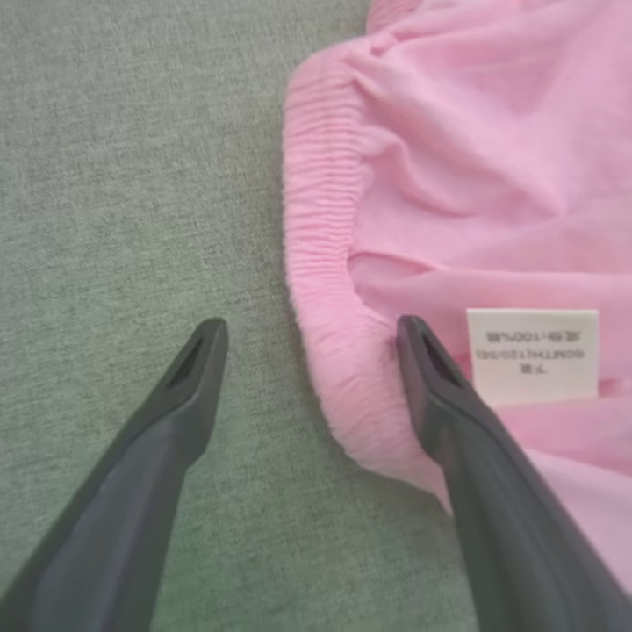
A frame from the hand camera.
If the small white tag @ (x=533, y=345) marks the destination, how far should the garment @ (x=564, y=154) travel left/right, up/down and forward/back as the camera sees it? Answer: 26 mm to the left; 53 mm down; 28 mm back
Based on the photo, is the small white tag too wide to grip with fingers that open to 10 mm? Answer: Yes
